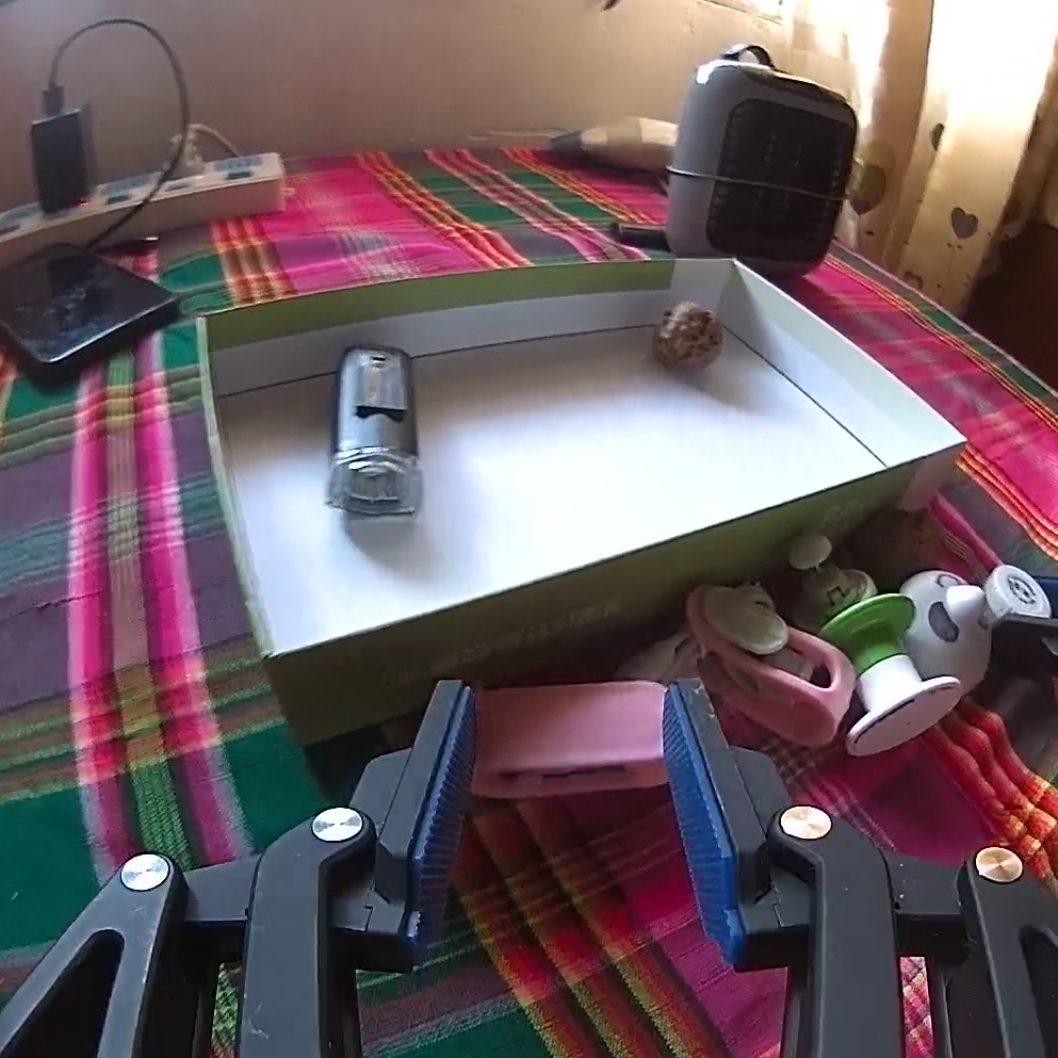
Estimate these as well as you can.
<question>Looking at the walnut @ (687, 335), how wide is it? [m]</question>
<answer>Around 0.027 m, I'd say.</answer>
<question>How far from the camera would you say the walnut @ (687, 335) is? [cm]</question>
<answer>Roughly 25.4 cm from the viewpoint.</answer>
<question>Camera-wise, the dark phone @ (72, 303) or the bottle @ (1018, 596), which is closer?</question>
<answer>That would be the bottle.</answer>
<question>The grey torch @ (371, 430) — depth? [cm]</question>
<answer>I'd estimate 17.7 cm.</answer>
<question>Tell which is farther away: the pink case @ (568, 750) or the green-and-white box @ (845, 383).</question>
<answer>The green-and-white box, it's more distant.</answer>
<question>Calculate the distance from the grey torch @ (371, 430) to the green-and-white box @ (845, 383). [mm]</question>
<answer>About 194 mm.</answer>
